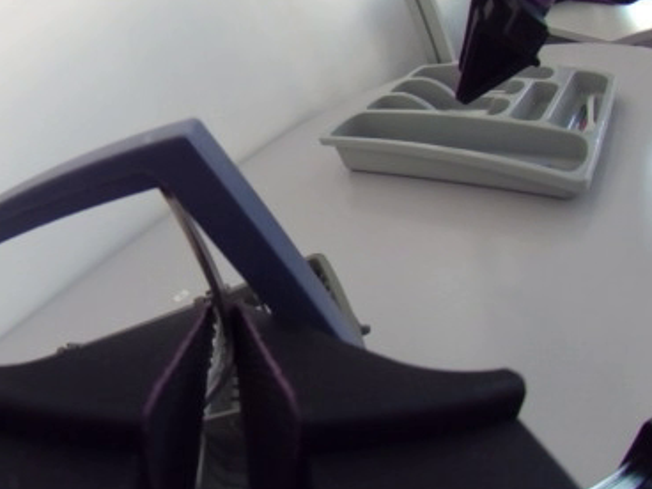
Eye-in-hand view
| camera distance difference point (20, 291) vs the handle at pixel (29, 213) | 45 cm |
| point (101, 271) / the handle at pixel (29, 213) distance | 59 cm |
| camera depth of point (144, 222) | 67 cm |
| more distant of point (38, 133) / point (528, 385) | point (38, 133) |
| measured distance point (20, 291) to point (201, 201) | 66 cm |
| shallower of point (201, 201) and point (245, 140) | point (201, 201) |
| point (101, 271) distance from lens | 58 cm |
